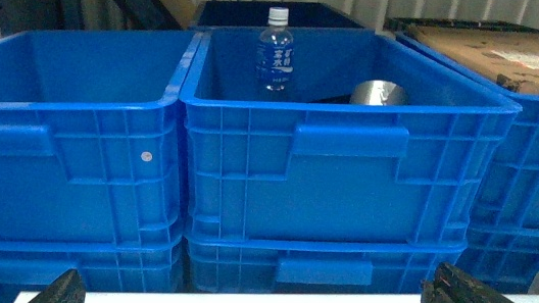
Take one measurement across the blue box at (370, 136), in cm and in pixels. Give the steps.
Real size ~ 29.7 cm
Endpoints: (188, 132), (502, 139)
Size in pixels = sqrt((502 - 188)**2 + (139 - 132)**2) = 314 px
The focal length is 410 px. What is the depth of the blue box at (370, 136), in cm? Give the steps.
Distance = focal length * real size / size in pixels = 410 * 29.7 / 314 = 38.8 cm
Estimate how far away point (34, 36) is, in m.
0.689
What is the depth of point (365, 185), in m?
0.410
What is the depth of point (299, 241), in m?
0.450
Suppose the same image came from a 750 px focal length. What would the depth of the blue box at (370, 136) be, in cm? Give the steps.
Distance = focal length * real size / size in pixels = 750 * 29.7 / 314 = 70.9 cm
